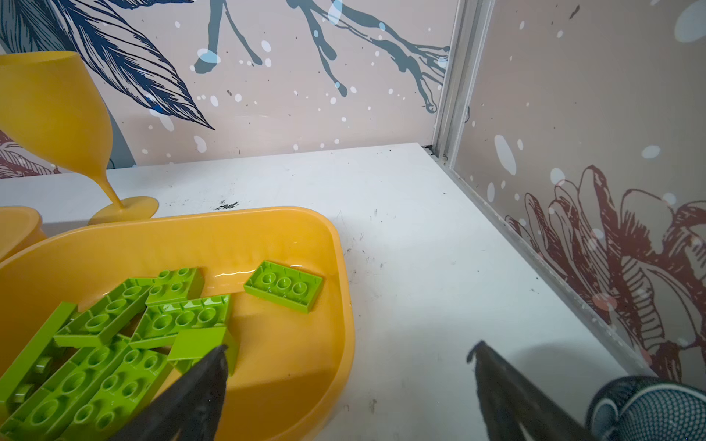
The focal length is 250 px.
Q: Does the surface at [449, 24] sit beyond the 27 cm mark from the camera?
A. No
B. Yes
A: B
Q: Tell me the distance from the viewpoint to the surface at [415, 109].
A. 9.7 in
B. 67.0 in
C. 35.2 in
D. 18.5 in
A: D
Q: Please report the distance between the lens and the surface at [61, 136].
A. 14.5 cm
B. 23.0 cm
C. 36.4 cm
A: B
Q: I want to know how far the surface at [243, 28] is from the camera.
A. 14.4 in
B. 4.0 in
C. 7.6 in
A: A
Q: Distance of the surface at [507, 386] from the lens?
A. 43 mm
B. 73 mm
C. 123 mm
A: B
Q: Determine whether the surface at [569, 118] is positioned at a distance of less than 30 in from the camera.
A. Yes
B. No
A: A
